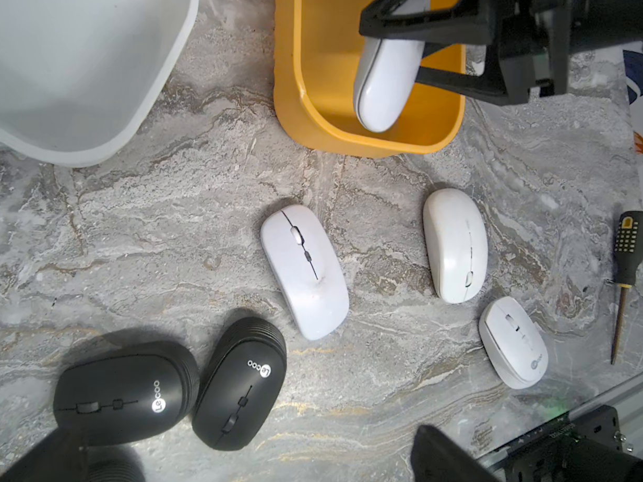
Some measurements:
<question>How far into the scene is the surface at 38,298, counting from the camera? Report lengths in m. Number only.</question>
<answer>0.207</answer>
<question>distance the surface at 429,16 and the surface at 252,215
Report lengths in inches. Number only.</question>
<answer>6.8</answer>
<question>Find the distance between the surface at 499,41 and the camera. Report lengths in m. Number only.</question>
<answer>0.218</answer>
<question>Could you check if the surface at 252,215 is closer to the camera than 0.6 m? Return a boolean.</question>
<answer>True</answer>
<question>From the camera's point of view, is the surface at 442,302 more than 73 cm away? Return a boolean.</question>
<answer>False</answer>
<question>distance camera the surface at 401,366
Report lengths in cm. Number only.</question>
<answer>36.9</answer>
